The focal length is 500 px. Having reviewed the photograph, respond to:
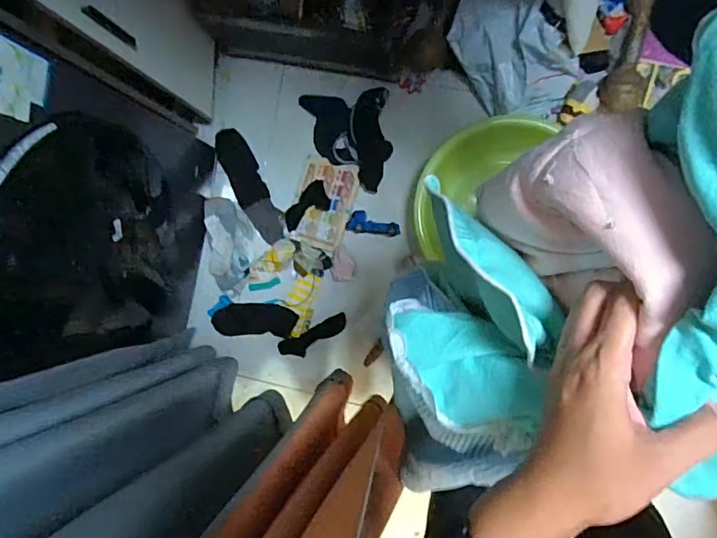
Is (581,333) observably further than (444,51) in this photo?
No

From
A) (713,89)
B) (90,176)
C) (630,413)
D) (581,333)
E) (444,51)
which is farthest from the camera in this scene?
(444,51)

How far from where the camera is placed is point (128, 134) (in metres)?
1.10

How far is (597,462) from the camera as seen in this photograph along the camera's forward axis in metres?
0.27

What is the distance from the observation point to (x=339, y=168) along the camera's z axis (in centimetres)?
126.2

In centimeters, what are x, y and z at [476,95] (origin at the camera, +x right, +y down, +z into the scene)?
(28.8, -42.4, 123.1)

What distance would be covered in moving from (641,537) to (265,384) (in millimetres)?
899

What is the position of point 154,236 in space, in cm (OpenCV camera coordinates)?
(-48.0, -7.6, 118.4)

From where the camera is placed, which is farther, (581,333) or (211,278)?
(211,278)

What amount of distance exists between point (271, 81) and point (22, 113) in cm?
69.9

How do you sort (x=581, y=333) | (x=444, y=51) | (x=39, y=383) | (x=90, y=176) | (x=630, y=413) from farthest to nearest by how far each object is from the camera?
(x=444, y=51) > (x=90, y=176) > (x=39, y=383) > (x=581, y=333) > (x=630, y=413)

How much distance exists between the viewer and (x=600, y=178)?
301 millimetres

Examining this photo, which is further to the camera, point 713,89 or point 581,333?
point 581,333

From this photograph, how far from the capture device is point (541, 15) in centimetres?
103.2

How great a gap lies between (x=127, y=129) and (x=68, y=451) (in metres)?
0.69

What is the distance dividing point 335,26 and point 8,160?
81.9 centimetres

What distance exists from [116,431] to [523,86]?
104.2cm

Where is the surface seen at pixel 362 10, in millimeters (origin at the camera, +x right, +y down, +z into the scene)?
(9, -594, 1160)

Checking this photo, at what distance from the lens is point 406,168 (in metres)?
1.27

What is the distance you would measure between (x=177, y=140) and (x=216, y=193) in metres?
0.16

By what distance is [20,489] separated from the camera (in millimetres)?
616

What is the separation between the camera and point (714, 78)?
0.791ft

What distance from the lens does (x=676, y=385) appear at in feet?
0.88
